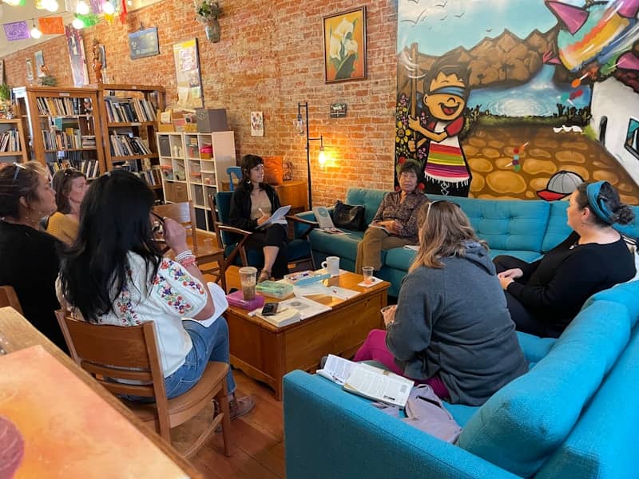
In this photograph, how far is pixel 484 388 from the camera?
1.64 metres

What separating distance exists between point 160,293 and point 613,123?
11.1 ft

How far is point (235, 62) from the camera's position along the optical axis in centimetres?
605

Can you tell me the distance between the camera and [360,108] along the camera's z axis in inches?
189

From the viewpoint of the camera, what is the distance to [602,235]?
2137 millimetres

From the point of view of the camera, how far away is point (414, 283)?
1650 millimetres

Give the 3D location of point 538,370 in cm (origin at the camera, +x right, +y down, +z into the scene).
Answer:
(58, 35, 121)

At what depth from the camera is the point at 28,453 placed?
0.60 meters

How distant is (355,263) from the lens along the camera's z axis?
13.5ft

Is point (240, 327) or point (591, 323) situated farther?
point (240, 327)

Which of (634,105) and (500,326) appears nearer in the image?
(500,326)

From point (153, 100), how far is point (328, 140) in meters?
3.58

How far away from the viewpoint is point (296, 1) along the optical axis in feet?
16.8

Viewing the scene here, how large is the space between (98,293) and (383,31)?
3913mm

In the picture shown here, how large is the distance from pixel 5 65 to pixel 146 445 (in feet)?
45.0

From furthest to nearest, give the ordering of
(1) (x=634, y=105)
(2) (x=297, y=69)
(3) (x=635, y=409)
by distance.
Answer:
(2) (x=297, y=69), (1) (x=634, y=105), (3) (x=635, y=409)

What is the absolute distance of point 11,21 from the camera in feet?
32.1

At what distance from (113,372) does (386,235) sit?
2700mm

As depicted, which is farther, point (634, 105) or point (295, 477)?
point (634, 105)

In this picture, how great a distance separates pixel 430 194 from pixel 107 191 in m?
3.40

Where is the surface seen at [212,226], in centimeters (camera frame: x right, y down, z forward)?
(-149, -18, 635)

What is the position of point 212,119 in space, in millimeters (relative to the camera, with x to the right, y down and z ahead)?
(-1400, -1578, 5961)

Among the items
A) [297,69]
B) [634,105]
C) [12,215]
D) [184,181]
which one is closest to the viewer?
[12,215]
